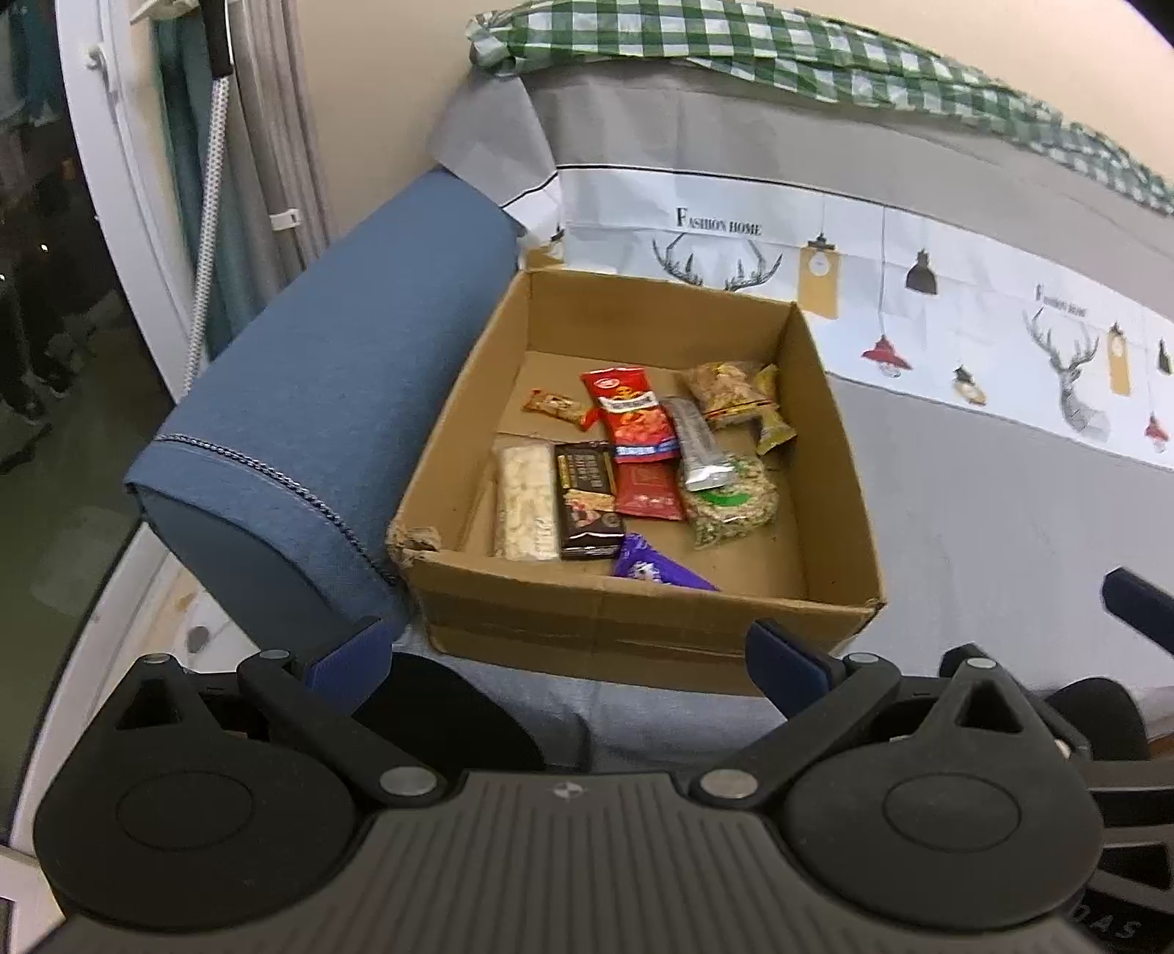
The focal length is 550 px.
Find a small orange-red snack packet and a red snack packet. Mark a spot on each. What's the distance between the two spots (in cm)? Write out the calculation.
Small orange-red snack packet: pixel (544, 402), depth ≈ 49.1 cm
Red snack packet: pixel (642, 432), depth ≈ 46.7 cm
Offset across the image ≈ 9.1 cm
Depth offset = 49.1 - 46.7 = 2.4 cm
Straight-line distance = √(offset across the image² + depth offset²) = √(9.1² + 2.4²) = 9.4 cm
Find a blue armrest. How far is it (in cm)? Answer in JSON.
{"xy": [275, 478], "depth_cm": 28.1}
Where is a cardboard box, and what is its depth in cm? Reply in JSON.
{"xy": [808, 571], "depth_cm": 37.3}
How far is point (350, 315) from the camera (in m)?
0.387
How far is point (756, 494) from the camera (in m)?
0.406
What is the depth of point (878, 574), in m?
0.270
